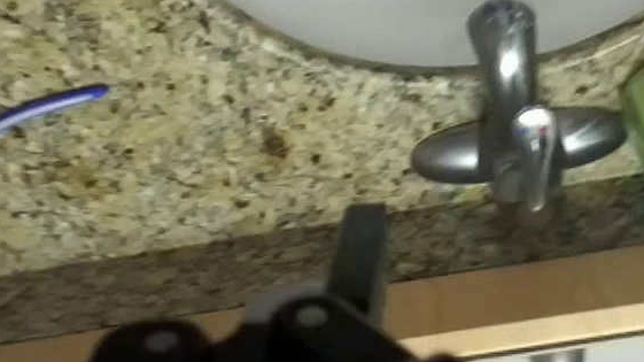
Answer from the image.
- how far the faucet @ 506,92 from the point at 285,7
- 163 mm.
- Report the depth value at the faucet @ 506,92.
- 512 mm.
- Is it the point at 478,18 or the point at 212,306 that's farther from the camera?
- The point at 212,306.
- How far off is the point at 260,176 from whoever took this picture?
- 654 mm.
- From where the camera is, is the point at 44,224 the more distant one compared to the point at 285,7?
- Yes.
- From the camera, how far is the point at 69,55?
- 607 mm.
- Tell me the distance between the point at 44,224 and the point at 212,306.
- 165 mm.
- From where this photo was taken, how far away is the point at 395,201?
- 654 mm.
